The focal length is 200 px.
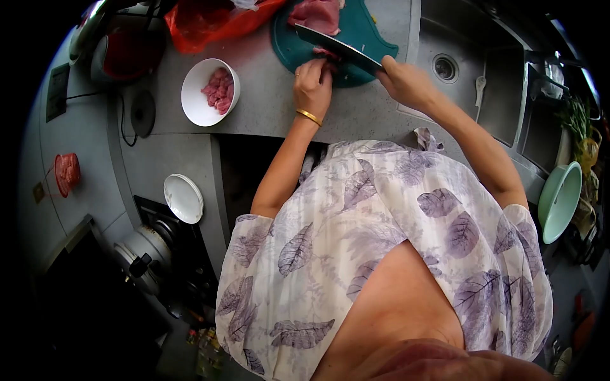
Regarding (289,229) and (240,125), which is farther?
(240,125)

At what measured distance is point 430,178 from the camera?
0.196m

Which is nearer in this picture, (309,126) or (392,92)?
(392,92)

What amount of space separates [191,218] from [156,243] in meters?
0.202

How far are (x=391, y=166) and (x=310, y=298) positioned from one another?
6.55 inches

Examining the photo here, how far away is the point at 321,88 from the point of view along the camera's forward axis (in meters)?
0.308

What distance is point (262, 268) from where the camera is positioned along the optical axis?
0.177 metres

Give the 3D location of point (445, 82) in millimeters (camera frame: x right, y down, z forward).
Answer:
(423, -407, 458)

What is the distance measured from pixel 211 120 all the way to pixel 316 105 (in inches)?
9.90

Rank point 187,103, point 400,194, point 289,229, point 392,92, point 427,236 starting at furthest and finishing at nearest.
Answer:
point 187,103 > point 392,92 > point 289,229 > point 400,194 > point 427,236

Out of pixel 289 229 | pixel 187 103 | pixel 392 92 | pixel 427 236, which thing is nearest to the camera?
pixel 427 236

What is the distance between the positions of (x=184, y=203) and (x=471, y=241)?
2.356 feet

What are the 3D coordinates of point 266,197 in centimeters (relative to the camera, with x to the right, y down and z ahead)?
(-9.4, -1.1, 34.9)

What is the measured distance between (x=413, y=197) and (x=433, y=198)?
0.092 ft

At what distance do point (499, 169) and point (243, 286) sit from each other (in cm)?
38.3

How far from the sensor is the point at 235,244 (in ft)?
0.768

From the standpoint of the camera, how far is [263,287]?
169 millimetres

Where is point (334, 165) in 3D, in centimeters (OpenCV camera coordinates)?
(1.9, -4.6, 23.4)

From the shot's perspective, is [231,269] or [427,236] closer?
[427,236]

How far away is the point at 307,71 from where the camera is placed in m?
0.287

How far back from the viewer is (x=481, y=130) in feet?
0.675

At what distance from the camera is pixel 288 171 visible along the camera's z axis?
13.61 inches

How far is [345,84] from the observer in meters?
0.350
